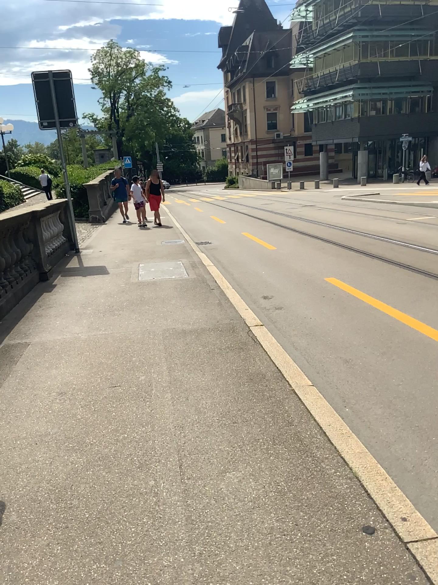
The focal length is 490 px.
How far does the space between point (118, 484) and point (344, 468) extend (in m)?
1.11

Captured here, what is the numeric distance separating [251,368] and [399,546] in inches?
74.9

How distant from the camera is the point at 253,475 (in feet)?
7.82

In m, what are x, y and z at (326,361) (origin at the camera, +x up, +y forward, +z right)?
(-0.60, 3.87, 0.86)

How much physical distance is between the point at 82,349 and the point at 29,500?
2.04 metres

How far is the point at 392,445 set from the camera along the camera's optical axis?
2.73m

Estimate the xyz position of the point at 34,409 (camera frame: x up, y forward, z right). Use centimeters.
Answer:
(-80, 317, -120)

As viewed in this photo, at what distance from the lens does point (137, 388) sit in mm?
3416

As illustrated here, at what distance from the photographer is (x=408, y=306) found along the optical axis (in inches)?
192

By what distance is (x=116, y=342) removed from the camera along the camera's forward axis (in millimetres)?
4379

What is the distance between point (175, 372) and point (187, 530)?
1685 mm

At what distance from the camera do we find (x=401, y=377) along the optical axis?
142 inches

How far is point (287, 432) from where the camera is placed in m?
2.76

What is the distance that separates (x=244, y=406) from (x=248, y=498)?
89 centimetres

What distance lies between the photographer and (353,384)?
349 centimetres

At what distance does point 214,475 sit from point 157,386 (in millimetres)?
1147

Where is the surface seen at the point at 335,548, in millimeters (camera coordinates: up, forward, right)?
(-1024, 1898, 459)

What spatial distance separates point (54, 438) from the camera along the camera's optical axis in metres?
2.79
